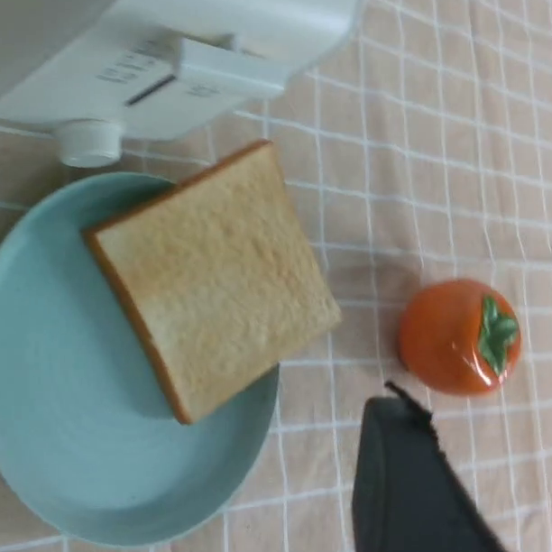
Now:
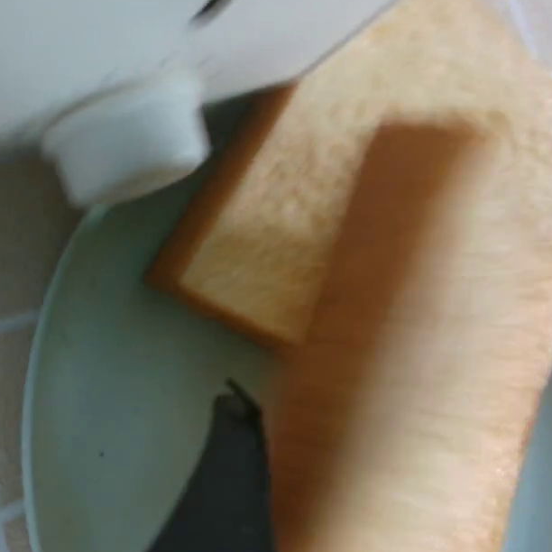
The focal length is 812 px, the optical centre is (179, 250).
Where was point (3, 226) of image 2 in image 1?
[17, 162]
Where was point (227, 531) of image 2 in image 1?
on the gripper
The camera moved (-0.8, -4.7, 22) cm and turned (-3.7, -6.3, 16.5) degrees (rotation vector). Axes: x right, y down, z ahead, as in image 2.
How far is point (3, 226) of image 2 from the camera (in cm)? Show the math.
Same point in image 1: (17, 162)
Lens distortion: small
Without the rotation = (17, 162) rotated by (3.7, 6.3, -16.5) degrees = (81, 148)
Parallax in x = 81 − 3 = 78 px
Pixels from centre = 81 − 179 = -98 px
Depth = (focal length × move right − pixels from centre × move ahead) / parallax = (812 × (-0.8) − (-98) × 22) / 78 = (-649.6 − (-2156)) / 78 = 1506.4 / 78 = 19.3 cm
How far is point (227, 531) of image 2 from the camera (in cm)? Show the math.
Same point in image 1: it moves with the camera, so can't triangulate
Depth by eye ≈ 8.0 cm
